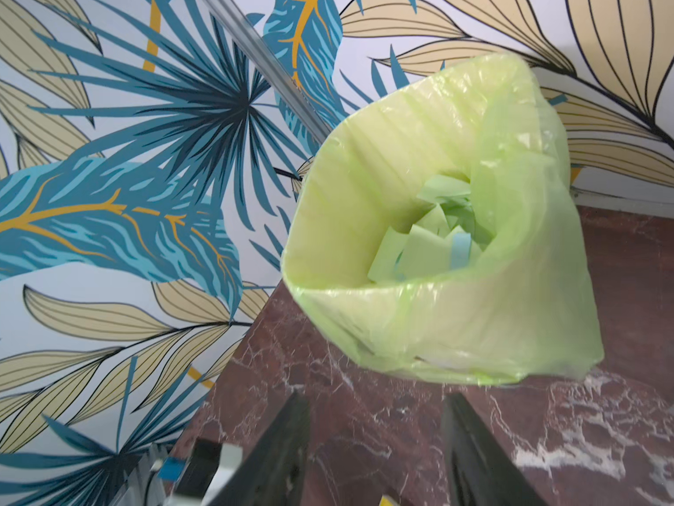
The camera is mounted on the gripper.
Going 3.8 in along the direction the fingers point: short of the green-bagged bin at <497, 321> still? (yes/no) no
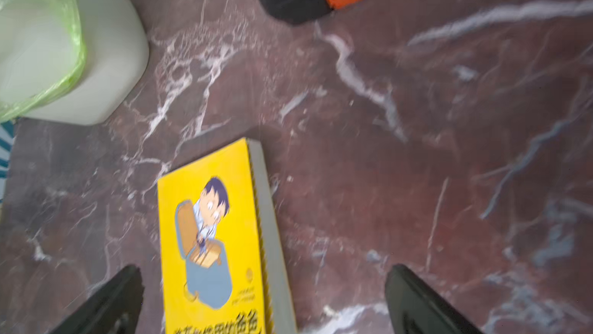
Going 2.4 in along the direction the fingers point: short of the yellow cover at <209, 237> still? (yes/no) yes
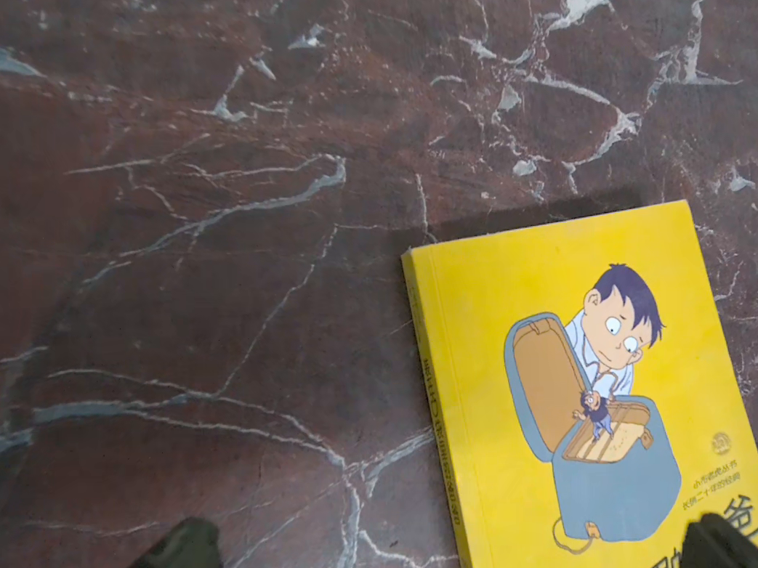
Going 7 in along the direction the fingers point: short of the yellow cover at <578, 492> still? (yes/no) no
